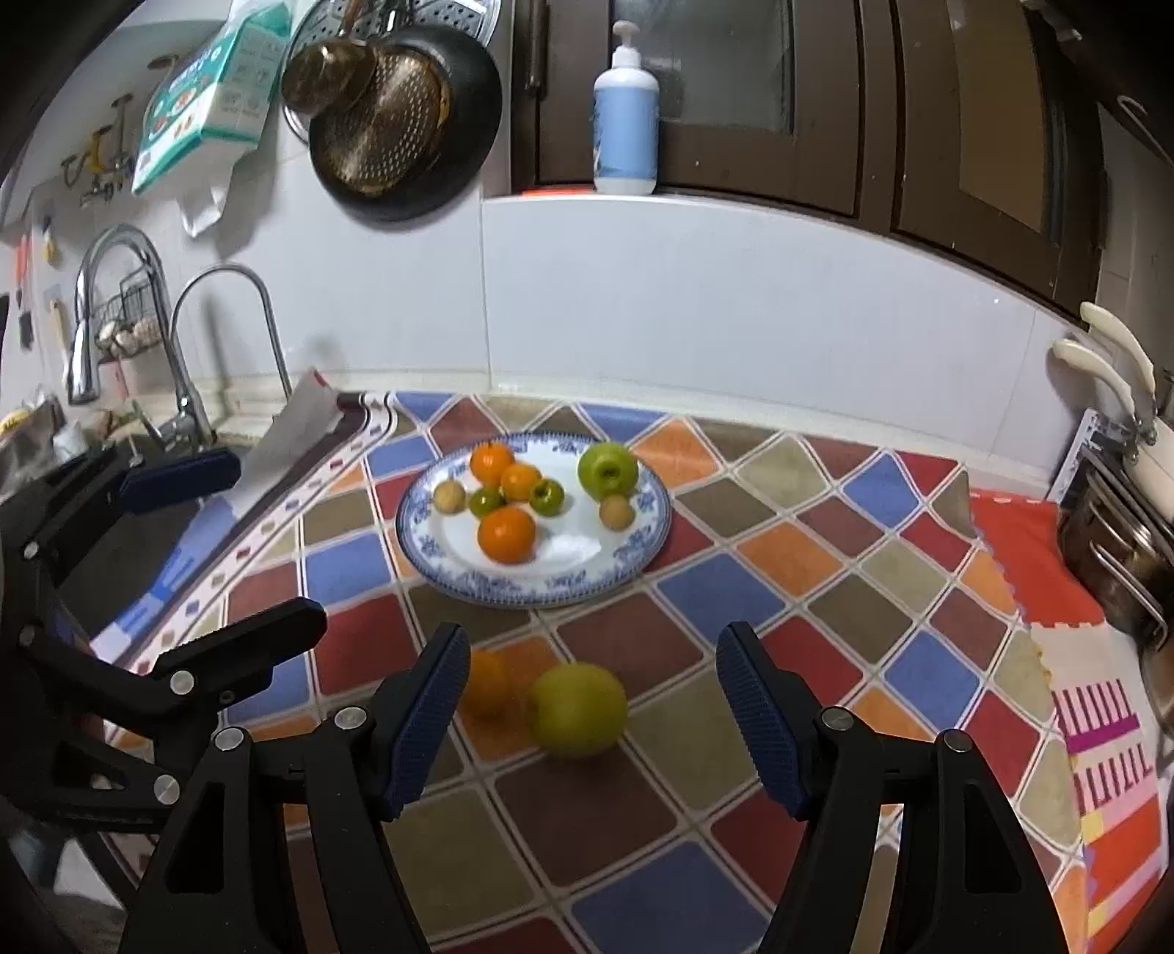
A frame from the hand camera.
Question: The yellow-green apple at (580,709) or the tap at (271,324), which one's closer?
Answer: The yellow-green apple.

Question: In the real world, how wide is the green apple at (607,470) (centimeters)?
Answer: That'd be about 4.9 cm.

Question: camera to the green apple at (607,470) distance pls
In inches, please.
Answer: 14.0 in from the camera.

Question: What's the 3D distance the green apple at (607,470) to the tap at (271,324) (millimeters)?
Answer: approx 391 mm

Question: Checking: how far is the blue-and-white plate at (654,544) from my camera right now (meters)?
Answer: 0.320 m.

